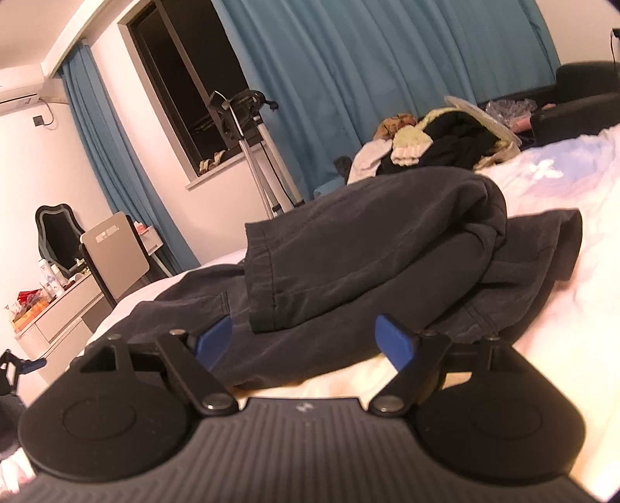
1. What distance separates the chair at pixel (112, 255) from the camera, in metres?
1.149
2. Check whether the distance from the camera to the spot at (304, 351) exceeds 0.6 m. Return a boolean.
false
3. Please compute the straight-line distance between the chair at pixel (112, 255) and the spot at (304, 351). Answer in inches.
50.3
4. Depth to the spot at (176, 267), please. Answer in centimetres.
193.1
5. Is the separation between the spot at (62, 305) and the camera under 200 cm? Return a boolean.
true
